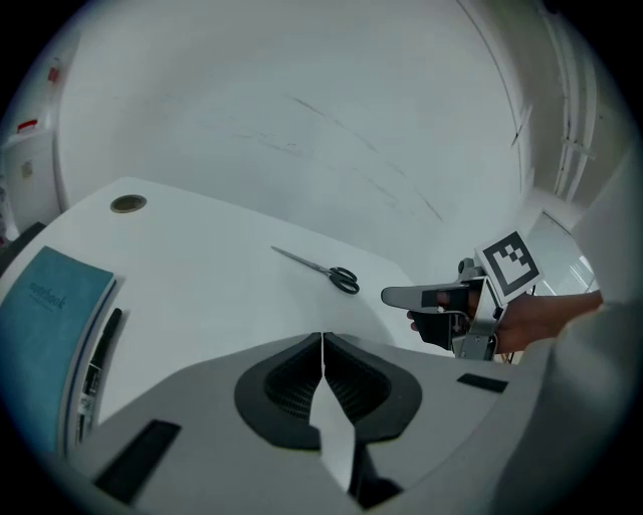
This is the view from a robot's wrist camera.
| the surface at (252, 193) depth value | 46.6cm |
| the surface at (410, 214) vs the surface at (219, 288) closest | the surface at (219, 288) |
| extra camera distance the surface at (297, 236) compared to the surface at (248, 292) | 16.5cm |
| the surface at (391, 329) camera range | 24.8cm |
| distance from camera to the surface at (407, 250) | 85.2cm |
